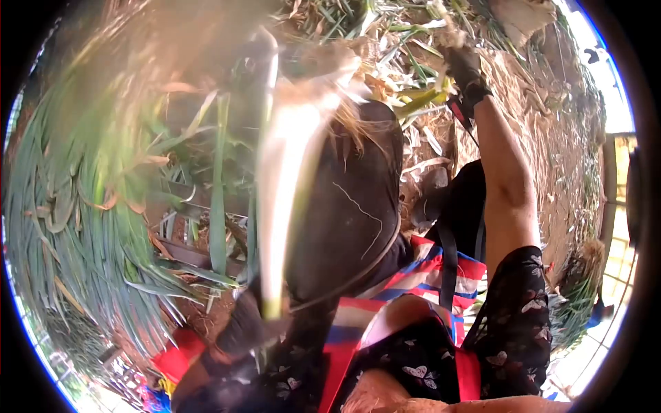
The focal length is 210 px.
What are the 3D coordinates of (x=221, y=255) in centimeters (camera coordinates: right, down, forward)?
(-21.0, 11.4, 39.8)

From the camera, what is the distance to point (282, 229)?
24.9 cm

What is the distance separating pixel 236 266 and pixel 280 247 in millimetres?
233

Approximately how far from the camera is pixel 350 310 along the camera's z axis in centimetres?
25.2

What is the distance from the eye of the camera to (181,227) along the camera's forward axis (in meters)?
0.727

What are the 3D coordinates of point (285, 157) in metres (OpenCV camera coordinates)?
(-0.042, -0.050, 0.240)

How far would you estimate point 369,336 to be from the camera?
18.7 cm

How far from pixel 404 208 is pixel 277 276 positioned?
0.631m

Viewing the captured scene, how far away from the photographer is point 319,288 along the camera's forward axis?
1.135 feet

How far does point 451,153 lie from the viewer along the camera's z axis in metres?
0.741

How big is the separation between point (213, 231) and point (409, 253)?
0.385 metres

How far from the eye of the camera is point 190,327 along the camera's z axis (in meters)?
0.780

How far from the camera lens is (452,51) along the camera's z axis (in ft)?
0.882

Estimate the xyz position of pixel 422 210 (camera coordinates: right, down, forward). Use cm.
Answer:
(38.5, 3.4, 74.3)

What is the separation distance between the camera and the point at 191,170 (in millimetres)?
691
